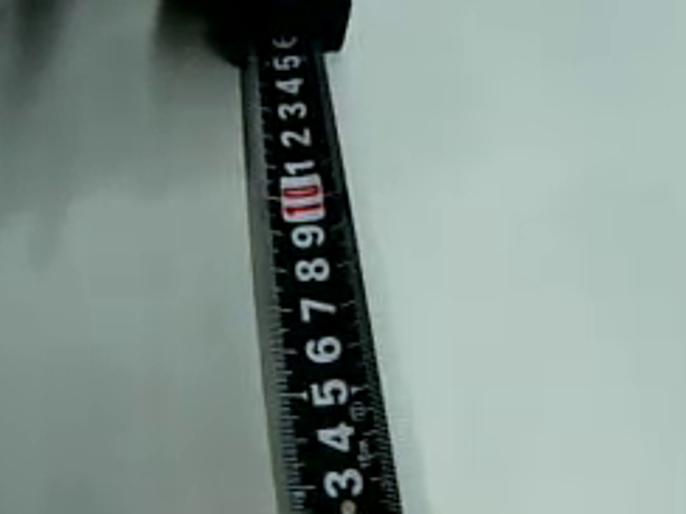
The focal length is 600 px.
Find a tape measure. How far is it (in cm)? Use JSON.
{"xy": [333, 433], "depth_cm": 11.9}
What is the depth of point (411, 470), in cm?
13.8
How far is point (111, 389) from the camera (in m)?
0.145
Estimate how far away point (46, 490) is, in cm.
13.6
